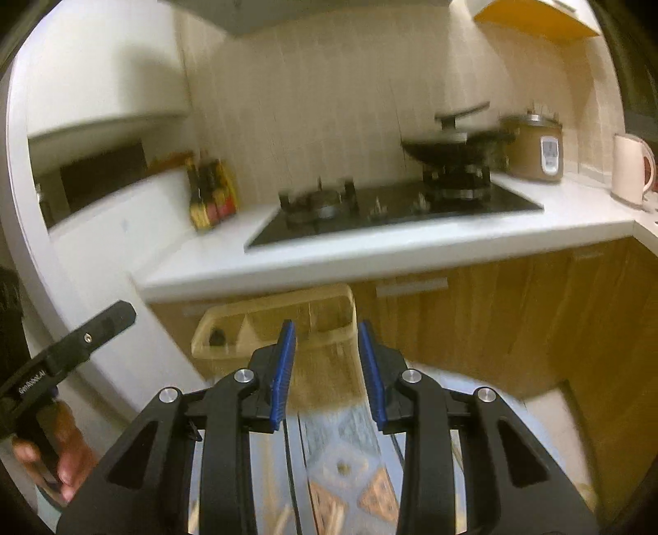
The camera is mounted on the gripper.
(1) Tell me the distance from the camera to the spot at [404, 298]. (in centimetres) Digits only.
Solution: 49.6
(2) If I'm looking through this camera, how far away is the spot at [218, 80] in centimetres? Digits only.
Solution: 76.5
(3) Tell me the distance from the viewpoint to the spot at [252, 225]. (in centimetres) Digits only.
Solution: 76.0
